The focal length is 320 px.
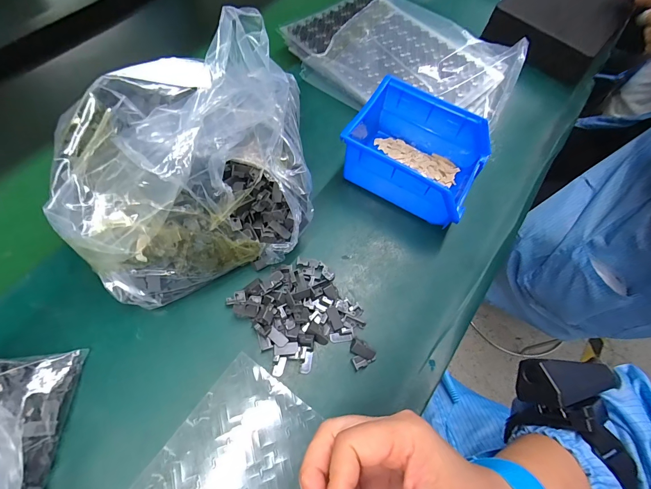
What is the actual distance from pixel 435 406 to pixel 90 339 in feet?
1.24

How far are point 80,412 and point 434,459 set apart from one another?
27.0 cm

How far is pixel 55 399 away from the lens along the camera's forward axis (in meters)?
0.26

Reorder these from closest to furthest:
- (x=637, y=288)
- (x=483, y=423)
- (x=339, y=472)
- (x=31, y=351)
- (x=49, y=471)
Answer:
(x=339, y=472) → (x=49, y=471) → (x=31, y=351) → (x=483, y=423) → (x=637, y=288)

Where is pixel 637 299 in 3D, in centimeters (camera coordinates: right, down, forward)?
(49.8, 8.7, 51.8)

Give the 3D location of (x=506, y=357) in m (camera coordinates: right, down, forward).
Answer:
(0.587, 0.367, 1.050)

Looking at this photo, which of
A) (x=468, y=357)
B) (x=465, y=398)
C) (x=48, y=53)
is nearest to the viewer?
(x=465, y=398)

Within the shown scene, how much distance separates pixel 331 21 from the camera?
0.47 metres

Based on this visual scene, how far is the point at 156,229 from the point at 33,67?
0.43 m

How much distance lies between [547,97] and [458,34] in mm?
158

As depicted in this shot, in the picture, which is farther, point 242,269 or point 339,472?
point 242,269

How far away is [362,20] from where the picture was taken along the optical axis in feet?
1.56

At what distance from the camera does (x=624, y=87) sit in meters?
1.00

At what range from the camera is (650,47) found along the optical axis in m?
0.40

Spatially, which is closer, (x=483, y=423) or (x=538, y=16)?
(x=483, y=423)

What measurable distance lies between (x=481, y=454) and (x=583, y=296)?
0.40m

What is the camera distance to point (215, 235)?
0.861 ft

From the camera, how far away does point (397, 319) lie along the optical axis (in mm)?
309

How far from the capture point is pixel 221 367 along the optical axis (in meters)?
0.28

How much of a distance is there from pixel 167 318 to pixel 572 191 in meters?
0.69

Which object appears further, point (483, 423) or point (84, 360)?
point (483, 423)

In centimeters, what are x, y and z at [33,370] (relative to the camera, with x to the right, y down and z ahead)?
(-22.8, 9.8, 25.3)

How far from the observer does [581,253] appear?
566mm
